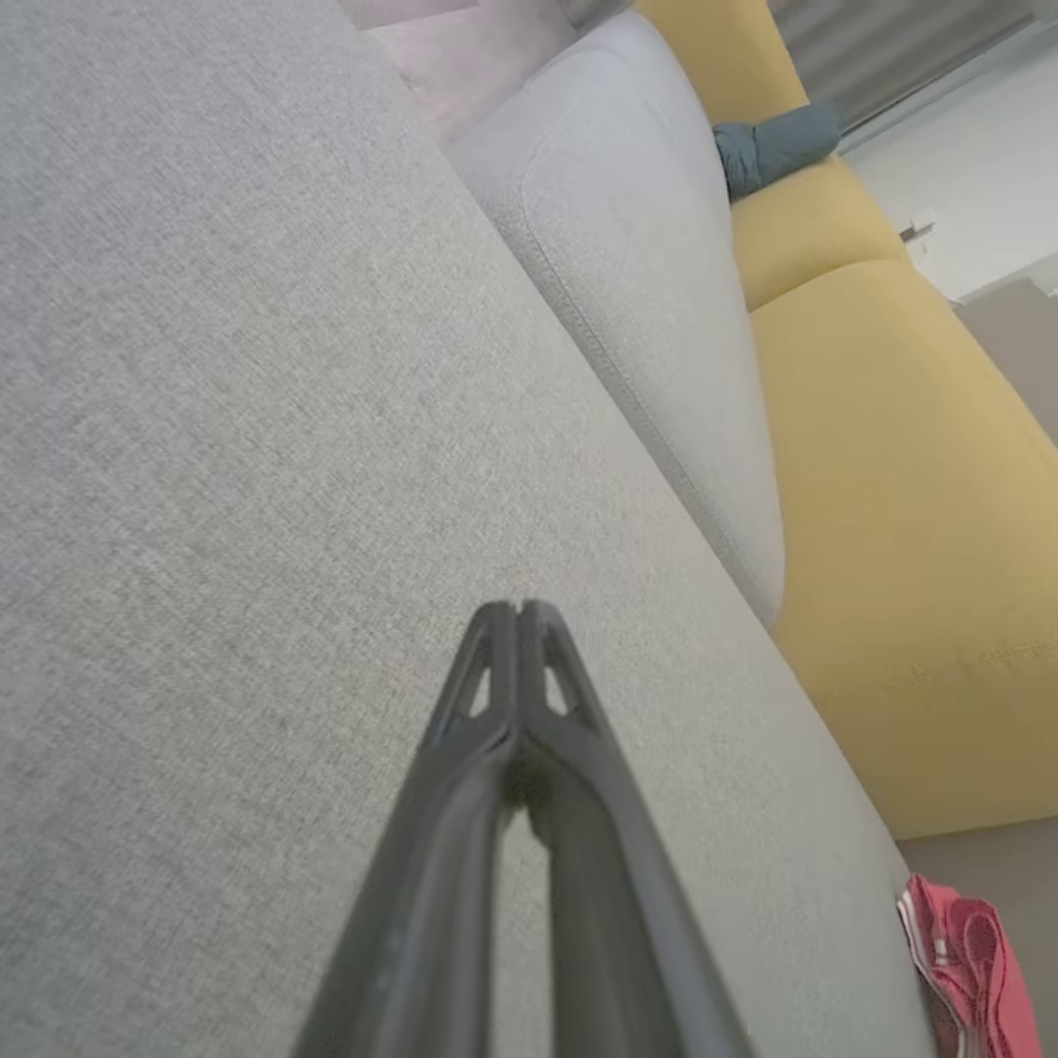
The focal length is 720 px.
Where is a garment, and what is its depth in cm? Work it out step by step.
Position in the image: (969, 955)
Endpoints: (923, 982), (1013, 955)
Apparent span = sqrt((1013 - 923)^2 + (982 - 955)^2) = 94 px
Real span ≈ 6.3 cm
Distance from the camera = focal length * real span / apparent span = 720 * 6.3 / 94 = 48.3 cm
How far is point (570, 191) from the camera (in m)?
0.640
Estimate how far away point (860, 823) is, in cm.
52.9
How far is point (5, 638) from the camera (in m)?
0.127
